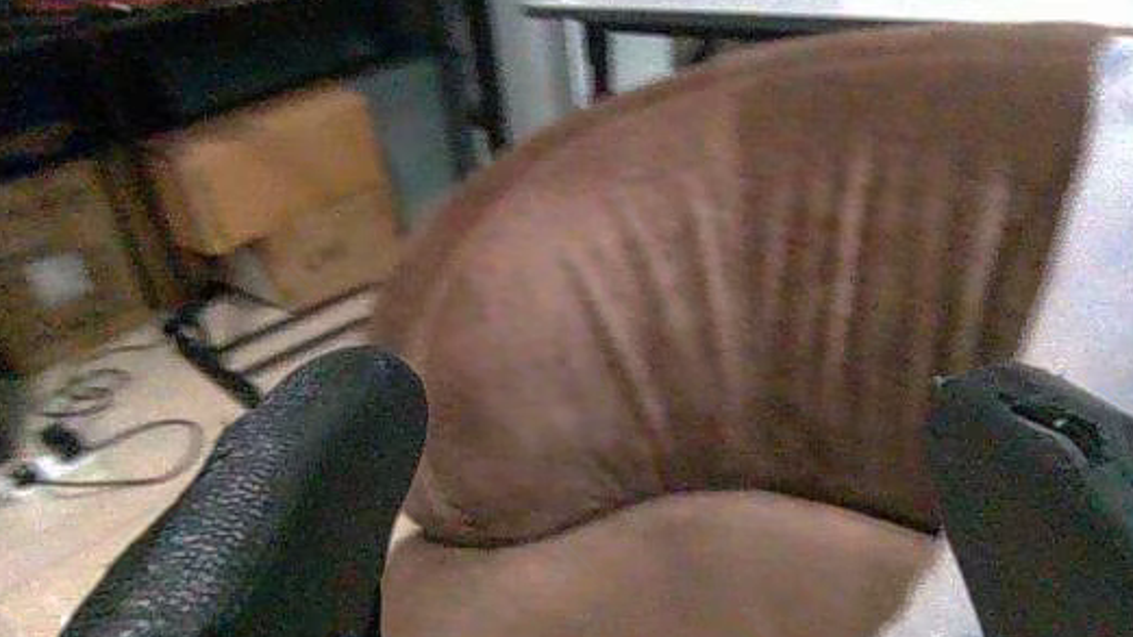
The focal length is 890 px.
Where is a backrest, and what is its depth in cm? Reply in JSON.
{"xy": [714, 285], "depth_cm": 72.5}
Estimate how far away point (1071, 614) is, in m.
0.074
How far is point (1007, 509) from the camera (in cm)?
8.4
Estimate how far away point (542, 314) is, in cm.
70.1
